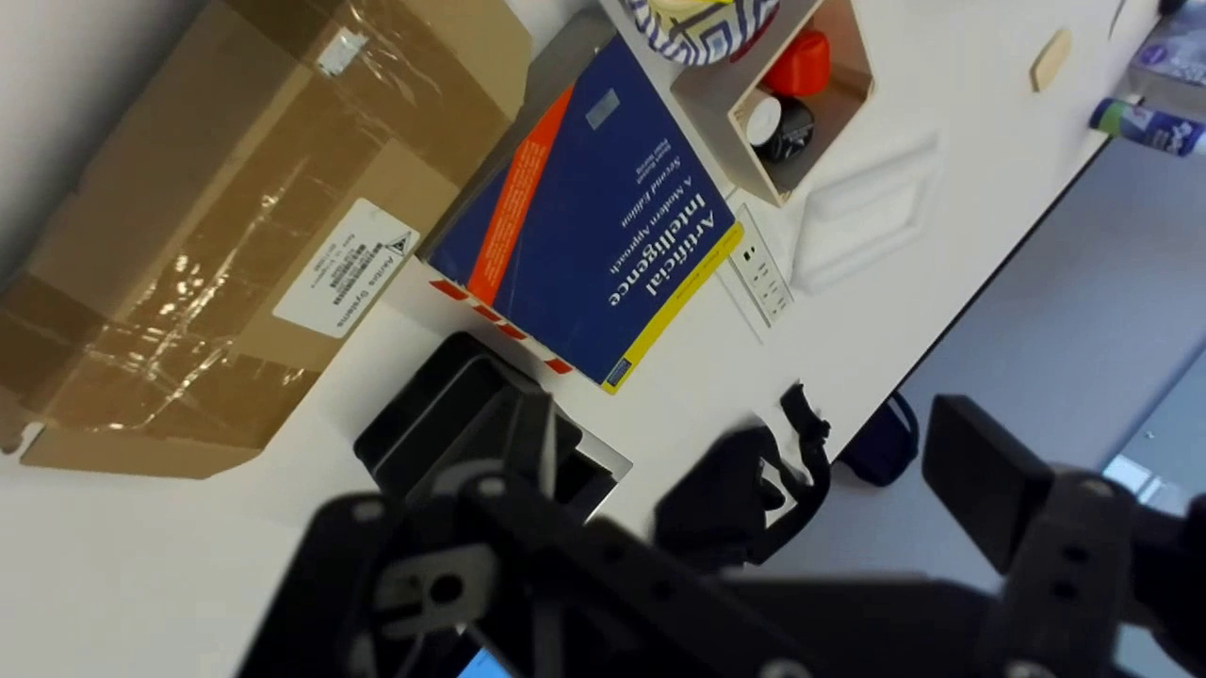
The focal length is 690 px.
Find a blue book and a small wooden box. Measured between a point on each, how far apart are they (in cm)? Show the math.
Blue book: pixel (592, 232), depth ≈ 48.4 cm
Small wooden box: pixel (713, 88), depth ≈ 49.7 cm
Offset in the image plane ≈ 13.7 cm
Depth offset = 49.7 − 48.4 = 1.3 cm
Straight-line distance = √(offset in the image plane² + depth offset²) = √(13.7² + 1.3²) = 13.8 cm
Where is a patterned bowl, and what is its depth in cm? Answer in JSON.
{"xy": [697, 34], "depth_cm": 47.8}
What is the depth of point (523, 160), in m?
0.416
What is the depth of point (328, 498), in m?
0.523
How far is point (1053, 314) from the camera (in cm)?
274.1
